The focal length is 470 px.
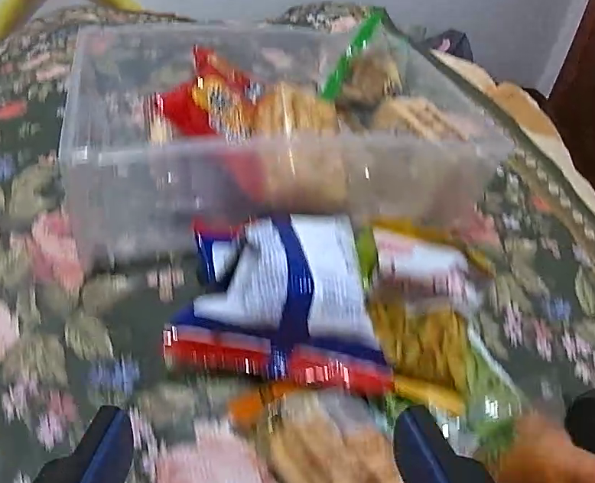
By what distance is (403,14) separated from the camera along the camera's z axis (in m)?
1.611

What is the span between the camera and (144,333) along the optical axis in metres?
0.208

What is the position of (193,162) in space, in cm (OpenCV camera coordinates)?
(-4.6, -3.6, 20.3)

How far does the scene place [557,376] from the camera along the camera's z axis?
22.9cm

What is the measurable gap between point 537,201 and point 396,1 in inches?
58.51

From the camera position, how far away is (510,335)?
0.792ft

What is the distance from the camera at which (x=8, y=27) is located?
1.115 meters

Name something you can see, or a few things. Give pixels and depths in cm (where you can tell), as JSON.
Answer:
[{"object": "clear plastic box", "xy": [143, 181]}, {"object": "green strip", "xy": [352, 51], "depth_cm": 30.4}, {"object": "red snack bag", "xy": [200, 101], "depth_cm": 25.2}]

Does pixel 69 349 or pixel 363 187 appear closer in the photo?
pixel 69 349

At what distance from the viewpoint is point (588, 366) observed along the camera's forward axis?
23.9 cm

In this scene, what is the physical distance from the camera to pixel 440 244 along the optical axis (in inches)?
7.52

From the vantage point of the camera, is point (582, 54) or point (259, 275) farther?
point (582, 54)

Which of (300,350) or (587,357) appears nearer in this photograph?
(300,350)

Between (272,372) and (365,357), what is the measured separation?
0.123 ft

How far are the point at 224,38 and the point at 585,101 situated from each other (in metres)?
2.116

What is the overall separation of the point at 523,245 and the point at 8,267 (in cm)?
32.6

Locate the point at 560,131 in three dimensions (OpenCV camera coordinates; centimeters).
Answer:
(128.2, -56.1, 199.7)

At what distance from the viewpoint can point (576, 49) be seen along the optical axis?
1.796m
